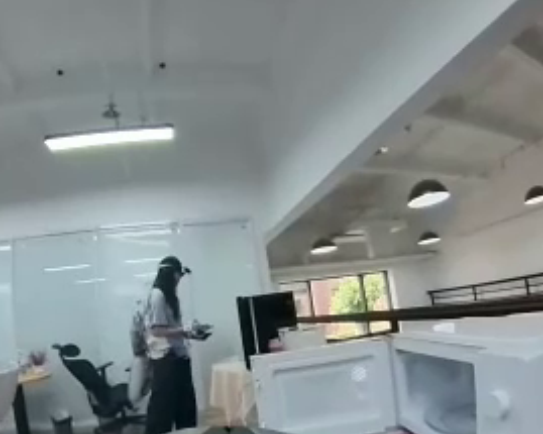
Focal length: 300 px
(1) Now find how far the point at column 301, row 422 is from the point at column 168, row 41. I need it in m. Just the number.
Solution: 3.21
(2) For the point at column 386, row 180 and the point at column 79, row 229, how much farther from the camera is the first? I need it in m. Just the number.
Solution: 2.70
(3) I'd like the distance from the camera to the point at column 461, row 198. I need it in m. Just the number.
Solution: 6.14
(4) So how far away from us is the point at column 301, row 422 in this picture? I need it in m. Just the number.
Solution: 0.64
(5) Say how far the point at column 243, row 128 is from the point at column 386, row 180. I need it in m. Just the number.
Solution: 3.26
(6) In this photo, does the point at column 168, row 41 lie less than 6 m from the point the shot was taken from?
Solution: Yes.
